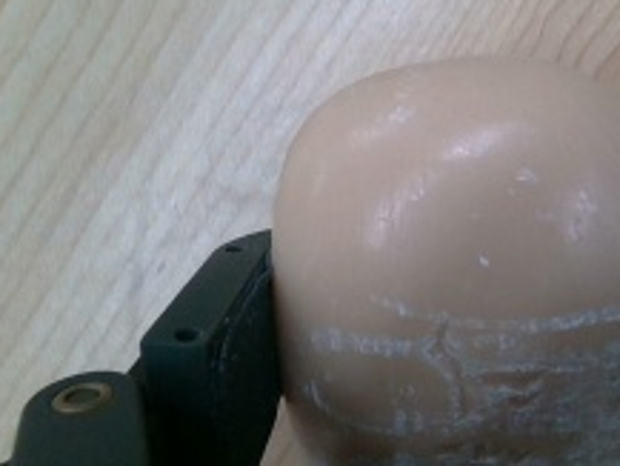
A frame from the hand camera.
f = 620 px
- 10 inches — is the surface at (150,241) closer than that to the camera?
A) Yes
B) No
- A) Yes
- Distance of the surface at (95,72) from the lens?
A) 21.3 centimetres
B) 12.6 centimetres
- B) 12.6 centimetres
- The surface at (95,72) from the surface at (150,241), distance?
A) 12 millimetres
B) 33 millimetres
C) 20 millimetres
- B) 33 millimetres
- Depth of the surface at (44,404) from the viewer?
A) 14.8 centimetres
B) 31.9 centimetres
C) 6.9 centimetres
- C) 6.9 centimetres
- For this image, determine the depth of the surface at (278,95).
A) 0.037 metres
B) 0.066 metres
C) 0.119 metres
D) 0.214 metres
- C) 0.119 metres
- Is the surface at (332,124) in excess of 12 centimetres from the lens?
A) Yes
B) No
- B) No
